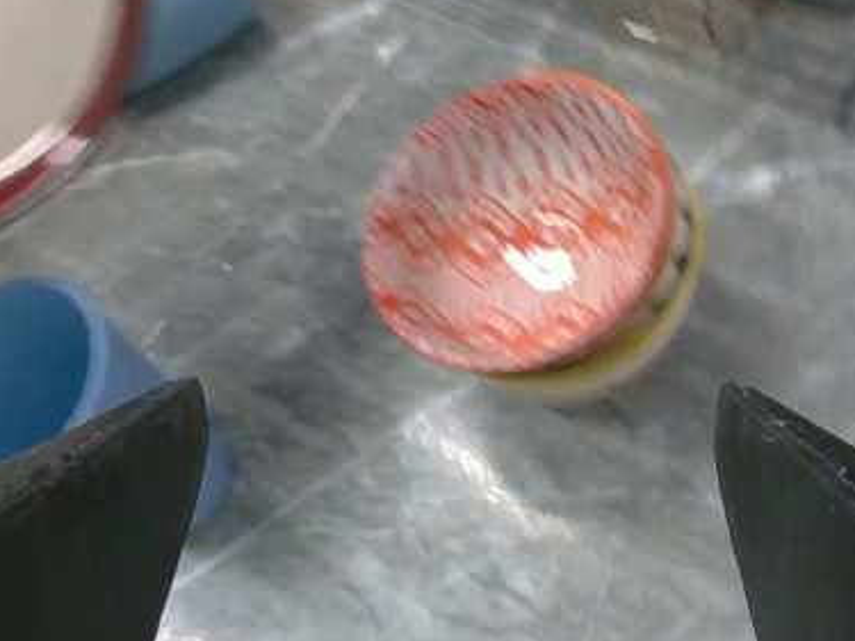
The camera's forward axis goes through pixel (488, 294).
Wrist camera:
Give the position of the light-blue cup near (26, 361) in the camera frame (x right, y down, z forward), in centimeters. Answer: [-19.2, 2.8, 37.2]
